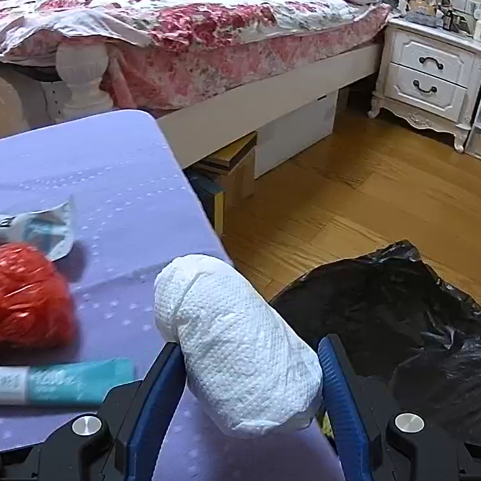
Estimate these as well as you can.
(1) Which is nearer to bumping into the top border of the picture: the white paper wad at (x=239, y=348) or the pale wrapper at (x=23, y=231)?
Solution: the pale wrapper
(2) Swinging the camera to the left, is the bin at (x=404, y=323) lost from view earlier or later than the middle of the current shot?
Solution: earlier
(3) To hold on to the tube at (x=42, y=383) with a single half-width crop, which side should I cut away, left or right?
Solution: right
